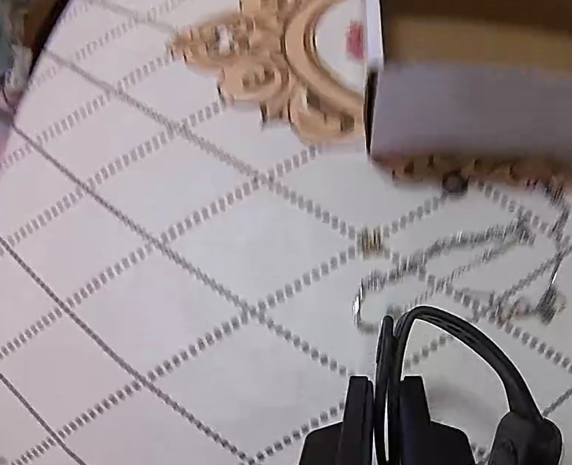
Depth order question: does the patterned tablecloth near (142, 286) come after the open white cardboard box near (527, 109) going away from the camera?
yes
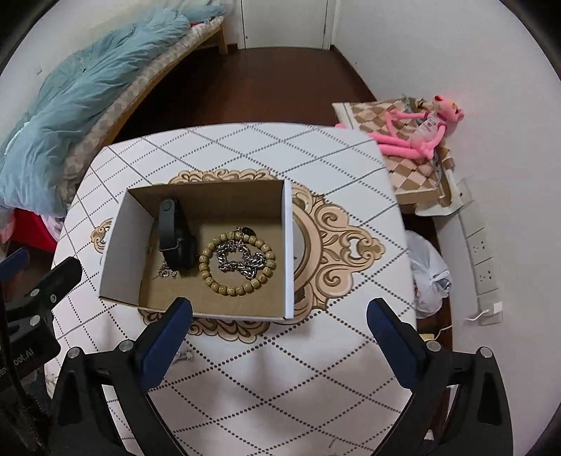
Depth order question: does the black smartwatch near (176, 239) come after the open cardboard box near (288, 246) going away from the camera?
yes
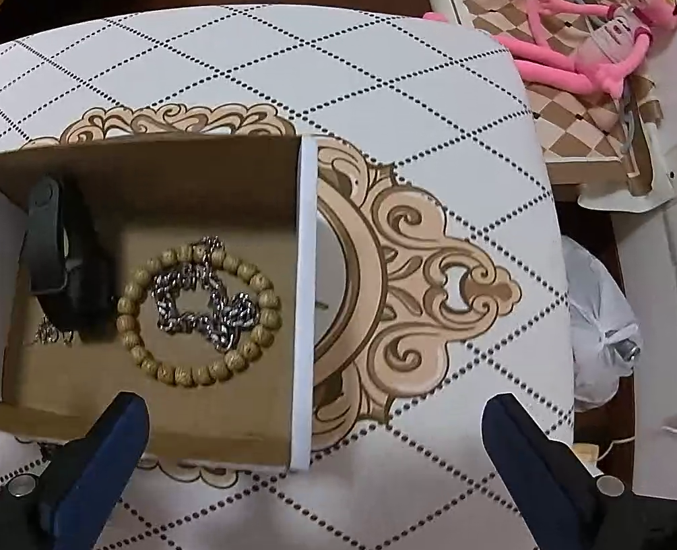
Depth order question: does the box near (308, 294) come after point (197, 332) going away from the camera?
no
